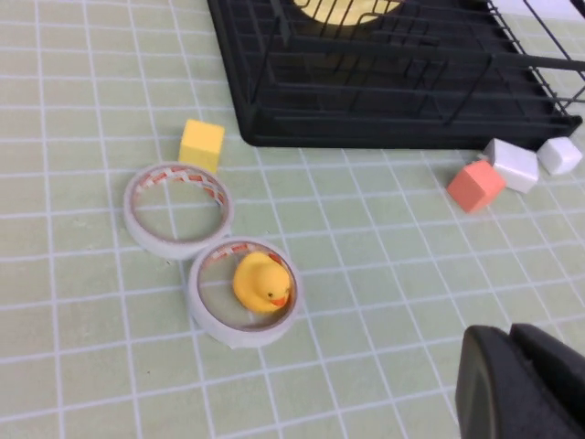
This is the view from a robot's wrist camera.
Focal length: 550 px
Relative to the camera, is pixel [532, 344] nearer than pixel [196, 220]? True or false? True
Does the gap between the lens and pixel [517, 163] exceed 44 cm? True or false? True
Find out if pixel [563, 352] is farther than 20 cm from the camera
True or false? False
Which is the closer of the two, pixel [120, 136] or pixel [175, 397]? Pixel [175, 397]
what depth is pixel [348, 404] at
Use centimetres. Approx. 42.6 cm
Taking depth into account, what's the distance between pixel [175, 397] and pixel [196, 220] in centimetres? Approx. 15.7 cm
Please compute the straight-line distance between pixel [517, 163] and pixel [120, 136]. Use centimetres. Approx. 41.2 cm
